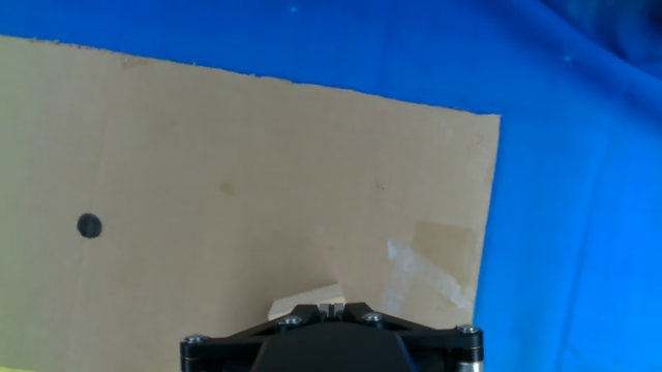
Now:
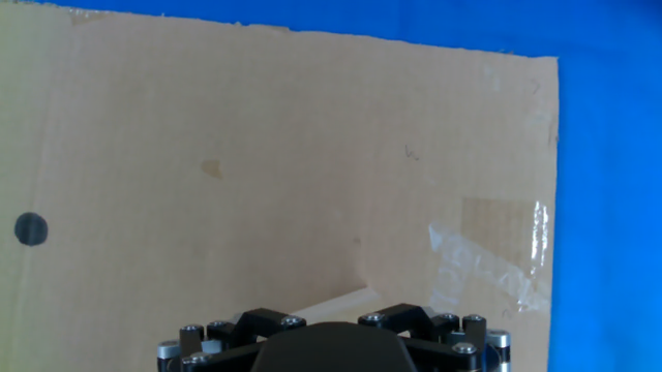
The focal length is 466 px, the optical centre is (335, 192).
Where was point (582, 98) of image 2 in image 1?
[516, 149]
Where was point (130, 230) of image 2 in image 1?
[164, 231]
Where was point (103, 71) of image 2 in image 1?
[147, 107]
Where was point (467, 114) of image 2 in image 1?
[424, 156]
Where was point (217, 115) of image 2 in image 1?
[232, 146]
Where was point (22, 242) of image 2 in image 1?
[82, 235]
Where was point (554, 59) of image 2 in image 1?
[498, 116]
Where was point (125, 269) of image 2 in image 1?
[159, 259]
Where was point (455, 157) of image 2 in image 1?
[412, 190]
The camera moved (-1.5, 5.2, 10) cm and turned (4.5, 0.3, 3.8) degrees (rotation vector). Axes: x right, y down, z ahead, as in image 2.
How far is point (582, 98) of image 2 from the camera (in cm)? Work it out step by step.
Match in image 1: (516, 149)
Lens distortion: small
Without the rotation = (516, 149) rotated by (-4.5, -0.3, -3.8) degrees = (510, 174)
Shift in y = 174 - 98 = 76 px
Pixels from centre = 174 - 192 = -18 px
Depth = (focal length * move down - pixels from centre * move ahead) / shift = (466 * 5.2 - (-18) * 10) / 76 = (2423.2 - (-180)) / 76 = 2603.2 / 76 = 34.3 cm
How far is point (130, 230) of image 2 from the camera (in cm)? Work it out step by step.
Match in image 1: (164, 231)
Lens distortion: small
Without the rotation = (164, 231) rotated by (-4.5, -0.3, -3.8) degrees = (164, 280)
Shift in y = 280 - 230 = 50 px
Pixels from centre = 280 - 192 = 88 px
Depth = (focal length * move down - pixels from centre * move ahead) / shift = (466 * 5.2 - 88 * 10) / 50 = (2423.2 - 880) / 50 = 1543.2 / 50 = 30.9 cm
